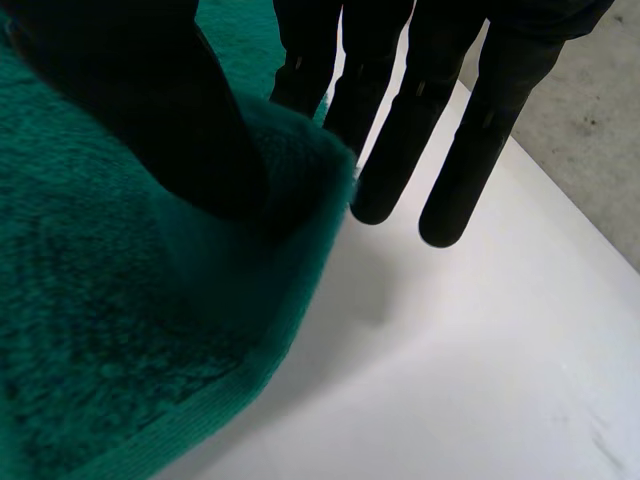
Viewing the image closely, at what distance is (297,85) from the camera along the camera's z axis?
132 millimetres

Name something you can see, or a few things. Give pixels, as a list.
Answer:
- green towel (101, 331)
